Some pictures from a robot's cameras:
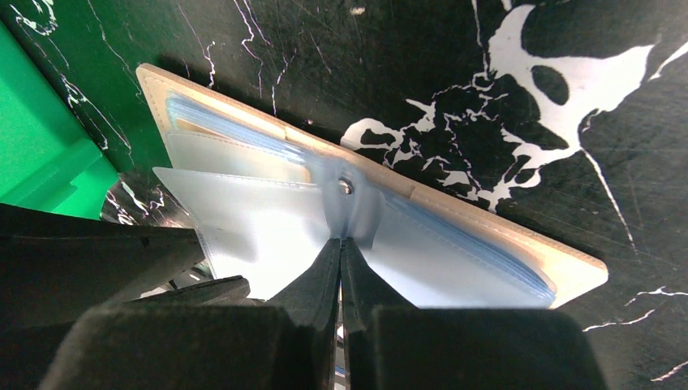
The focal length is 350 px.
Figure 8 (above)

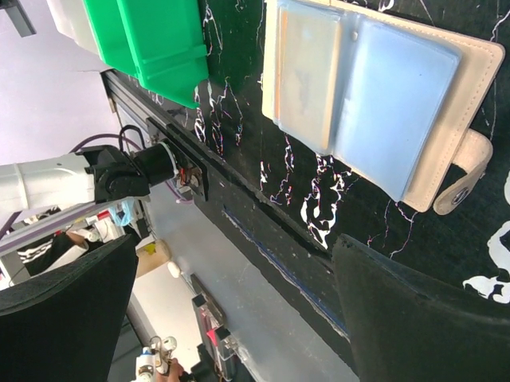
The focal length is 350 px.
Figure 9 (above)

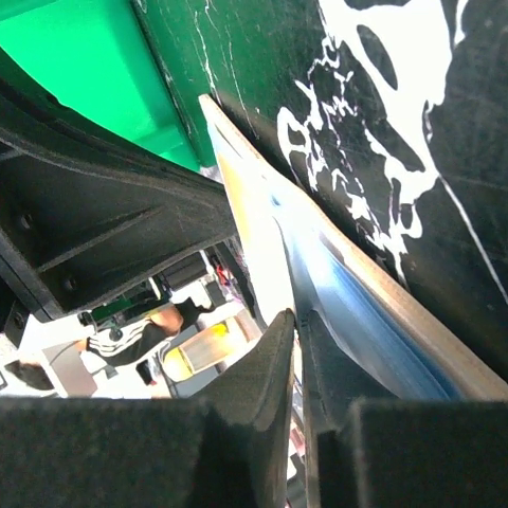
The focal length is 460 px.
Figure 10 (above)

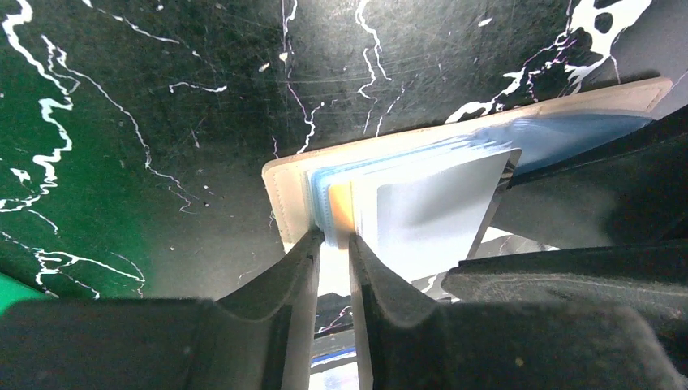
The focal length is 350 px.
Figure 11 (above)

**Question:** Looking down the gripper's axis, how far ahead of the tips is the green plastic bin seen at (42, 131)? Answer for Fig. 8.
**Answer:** That'd be 5.3 cm.

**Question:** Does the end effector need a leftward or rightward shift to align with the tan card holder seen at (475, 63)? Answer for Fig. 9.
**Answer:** Hmm, right.

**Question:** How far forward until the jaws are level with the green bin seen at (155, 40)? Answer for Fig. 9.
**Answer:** Estimated 23.1 cm.

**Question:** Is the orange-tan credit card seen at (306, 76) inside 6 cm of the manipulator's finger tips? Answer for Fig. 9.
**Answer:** no

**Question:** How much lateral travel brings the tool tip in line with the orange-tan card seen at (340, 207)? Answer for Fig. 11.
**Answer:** About 0.4 cm to the right, I think.

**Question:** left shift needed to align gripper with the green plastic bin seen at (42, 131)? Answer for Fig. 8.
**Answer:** yes

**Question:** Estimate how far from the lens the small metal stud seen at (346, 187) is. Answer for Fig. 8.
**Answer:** 11.4 cm.

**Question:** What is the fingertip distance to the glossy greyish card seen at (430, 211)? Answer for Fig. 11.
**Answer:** 4.3 cm.

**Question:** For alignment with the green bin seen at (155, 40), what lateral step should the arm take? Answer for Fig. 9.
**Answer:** Just about 7.1 cm to the left.

